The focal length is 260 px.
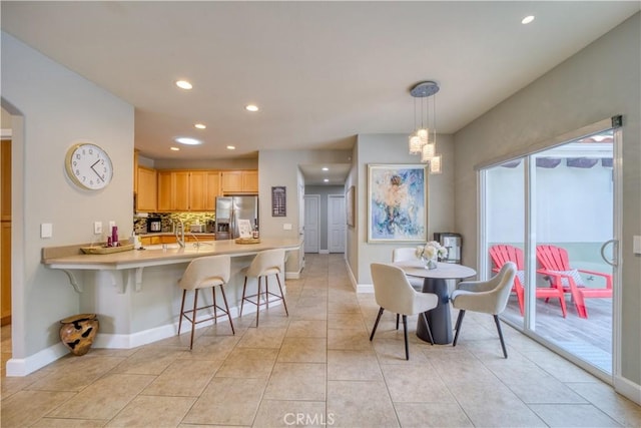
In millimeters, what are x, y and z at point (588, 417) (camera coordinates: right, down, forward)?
(1727, 1311, 1656)

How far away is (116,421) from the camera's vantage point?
1.62 meters

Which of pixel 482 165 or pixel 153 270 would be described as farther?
pixel 482 165

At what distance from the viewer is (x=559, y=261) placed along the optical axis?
109 inches

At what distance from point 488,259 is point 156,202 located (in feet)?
21.4

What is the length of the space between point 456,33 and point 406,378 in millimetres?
2660

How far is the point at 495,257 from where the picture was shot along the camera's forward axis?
3.44 metres

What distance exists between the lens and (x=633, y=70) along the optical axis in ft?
5.75

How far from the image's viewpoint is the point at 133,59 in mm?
2195

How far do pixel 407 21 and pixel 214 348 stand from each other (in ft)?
10.5

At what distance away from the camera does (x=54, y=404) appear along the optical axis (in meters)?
1.76

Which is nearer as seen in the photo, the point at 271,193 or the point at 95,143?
the point at 95,143

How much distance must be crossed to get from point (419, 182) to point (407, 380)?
304 cm

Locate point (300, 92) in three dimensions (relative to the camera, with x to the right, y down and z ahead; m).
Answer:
(-0.21, -1.31, 2.78)

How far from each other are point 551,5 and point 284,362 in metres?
3.26

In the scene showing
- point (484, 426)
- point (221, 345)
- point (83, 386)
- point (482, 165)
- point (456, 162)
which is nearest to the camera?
point (484, 426)

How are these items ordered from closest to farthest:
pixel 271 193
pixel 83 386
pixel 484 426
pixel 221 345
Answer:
pixel 484 426, pixel 83 386, pixel 221 345, pixel 271 193

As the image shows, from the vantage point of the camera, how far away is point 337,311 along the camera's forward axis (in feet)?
11.5

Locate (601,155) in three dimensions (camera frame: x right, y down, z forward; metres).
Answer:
(2.32, -0.48, 2.12)

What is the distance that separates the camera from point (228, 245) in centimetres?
335

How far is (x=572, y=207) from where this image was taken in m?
2.60

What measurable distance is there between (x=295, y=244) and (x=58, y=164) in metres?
2.52

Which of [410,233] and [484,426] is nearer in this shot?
[484,426]
